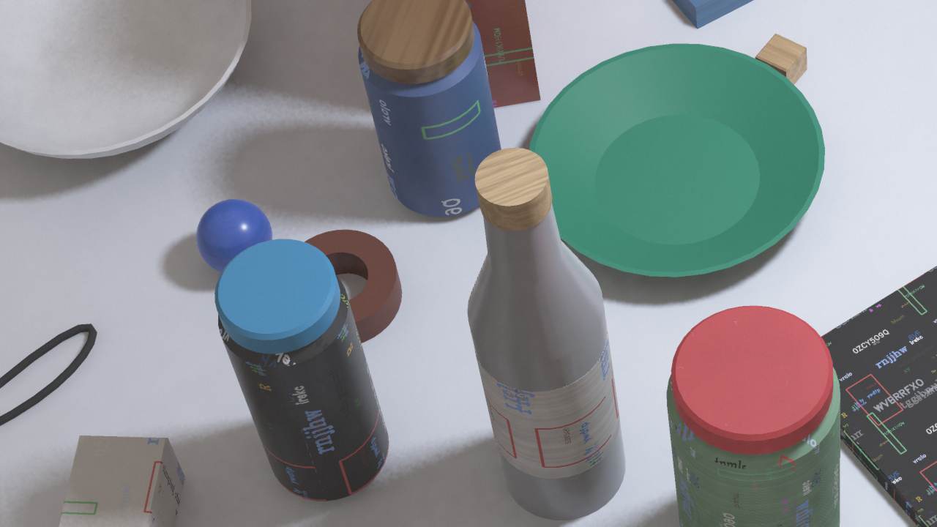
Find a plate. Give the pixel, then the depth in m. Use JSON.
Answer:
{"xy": [679, 159], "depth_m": 1.223}

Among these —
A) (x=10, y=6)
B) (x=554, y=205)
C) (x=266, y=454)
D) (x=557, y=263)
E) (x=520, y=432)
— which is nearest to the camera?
(x=557, y=263)

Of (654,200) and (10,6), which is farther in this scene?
(10,6)

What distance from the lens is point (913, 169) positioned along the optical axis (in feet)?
3.952

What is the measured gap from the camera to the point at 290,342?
1.019 meters

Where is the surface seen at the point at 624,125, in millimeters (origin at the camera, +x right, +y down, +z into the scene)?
(83, -74, 1239)

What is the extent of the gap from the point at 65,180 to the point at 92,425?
0.164 m

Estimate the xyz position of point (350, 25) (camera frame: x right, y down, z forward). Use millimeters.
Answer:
(-67, -135, 1314)

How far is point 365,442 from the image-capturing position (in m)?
1.104

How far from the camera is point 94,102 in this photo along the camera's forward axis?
1299mm

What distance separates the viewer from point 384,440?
1128mm

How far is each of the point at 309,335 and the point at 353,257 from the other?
179mm

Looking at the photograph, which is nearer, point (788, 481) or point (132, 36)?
point (788, 481)

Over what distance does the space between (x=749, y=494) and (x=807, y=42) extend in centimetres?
35.6

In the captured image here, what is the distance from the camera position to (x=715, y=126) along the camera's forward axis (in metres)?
1.233

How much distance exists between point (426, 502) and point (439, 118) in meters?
0.191

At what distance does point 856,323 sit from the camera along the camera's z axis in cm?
114.1

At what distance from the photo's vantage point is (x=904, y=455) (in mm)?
1094

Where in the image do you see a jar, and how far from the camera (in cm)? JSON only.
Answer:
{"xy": [428, 100], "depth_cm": 114.1}
